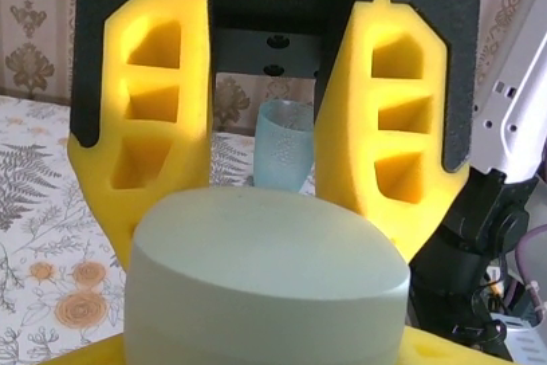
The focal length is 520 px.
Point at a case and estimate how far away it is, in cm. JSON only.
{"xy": [262, 338], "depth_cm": 6.0}
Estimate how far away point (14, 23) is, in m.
0.705
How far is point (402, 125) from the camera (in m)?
0.110
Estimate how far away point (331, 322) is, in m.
0.060
